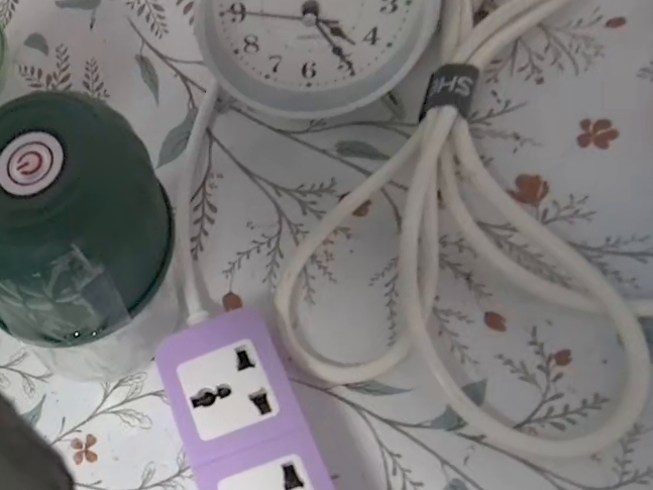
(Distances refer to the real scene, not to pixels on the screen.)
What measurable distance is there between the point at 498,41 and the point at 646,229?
0.099 m

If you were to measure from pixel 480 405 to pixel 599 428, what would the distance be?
4.0 centimetres

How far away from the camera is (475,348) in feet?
1.073

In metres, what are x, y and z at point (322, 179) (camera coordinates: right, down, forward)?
(-0.006, -0.029, 0.368)

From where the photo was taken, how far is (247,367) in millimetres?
285

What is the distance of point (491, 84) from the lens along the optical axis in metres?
0.396

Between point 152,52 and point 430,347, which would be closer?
point 430,347

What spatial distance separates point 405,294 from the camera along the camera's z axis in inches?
12.43

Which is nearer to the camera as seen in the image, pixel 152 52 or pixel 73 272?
pixel 73 272

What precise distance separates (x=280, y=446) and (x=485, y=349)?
0.103m

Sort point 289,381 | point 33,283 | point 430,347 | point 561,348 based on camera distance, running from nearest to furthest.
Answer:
point 33,283 < point 289,381 < point 430,347 < point 561,348

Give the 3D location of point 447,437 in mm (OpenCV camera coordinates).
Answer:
(46, 75, 307)

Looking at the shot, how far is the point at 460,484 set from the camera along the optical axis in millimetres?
298

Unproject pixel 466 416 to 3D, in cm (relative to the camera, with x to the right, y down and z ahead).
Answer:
(5.2, 6.6, 30.2)

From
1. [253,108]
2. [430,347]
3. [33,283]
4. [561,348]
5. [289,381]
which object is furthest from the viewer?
[253,108]

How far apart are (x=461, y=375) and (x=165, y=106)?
8.03 inches

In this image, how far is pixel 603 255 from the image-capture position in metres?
0.351

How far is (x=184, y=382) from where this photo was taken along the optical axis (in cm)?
27.9

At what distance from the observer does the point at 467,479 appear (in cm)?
29.9

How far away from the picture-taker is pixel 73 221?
22.3cm

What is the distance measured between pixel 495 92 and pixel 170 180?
0.531 ft

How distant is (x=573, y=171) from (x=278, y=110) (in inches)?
5.26
